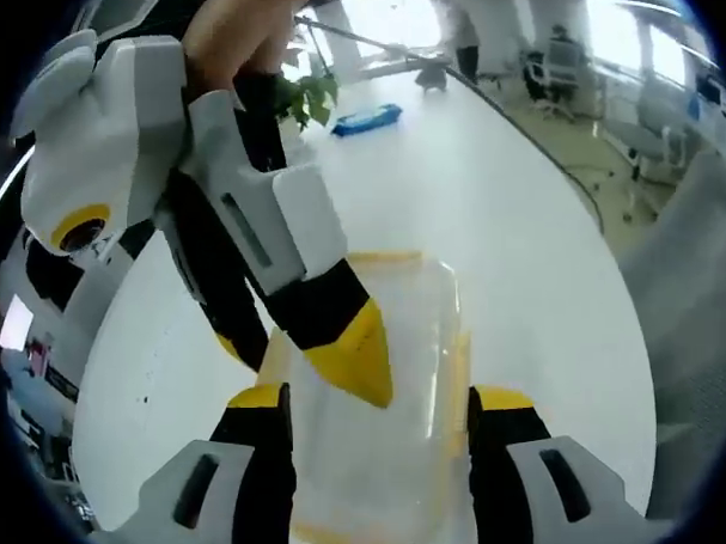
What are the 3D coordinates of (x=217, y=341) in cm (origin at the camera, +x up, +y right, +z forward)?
(-8.4, -17.9, 26.5)

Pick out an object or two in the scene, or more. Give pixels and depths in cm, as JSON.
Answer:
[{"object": "table", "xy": [513, 221], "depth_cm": 24.0}]

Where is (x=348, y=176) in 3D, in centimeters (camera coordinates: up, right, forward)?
(16.2, -2.6, 41.0)

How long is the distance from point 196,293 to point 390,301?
162 mm

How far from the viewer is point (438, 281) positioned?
0.226 meters

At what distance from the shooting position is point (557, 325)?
159 millimetres

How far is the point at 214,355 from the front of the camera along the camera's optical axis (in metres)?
0.252

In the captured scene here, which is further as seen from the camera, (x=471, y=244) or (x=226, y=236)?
(x=471, y=244)

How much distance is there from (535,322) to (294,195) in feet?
0.652

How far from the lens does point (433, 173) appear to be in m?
0.341

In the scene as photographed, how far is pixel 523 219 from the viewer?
0.780 ft

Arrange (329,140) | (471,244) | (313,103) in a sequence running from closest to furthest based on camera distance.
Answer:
(471,244), (313,103), (329,140)

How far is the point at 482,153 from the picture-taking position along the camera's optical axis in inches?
13.54

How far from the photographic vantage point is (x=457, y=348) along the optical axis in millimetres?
181

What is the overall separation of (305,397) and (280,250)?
16.8 cm

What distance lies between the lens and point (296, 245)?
0.069 m

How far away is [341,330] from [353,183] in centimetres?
34.3

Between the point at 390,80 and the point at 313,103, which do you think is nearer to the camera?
the point at 313,103
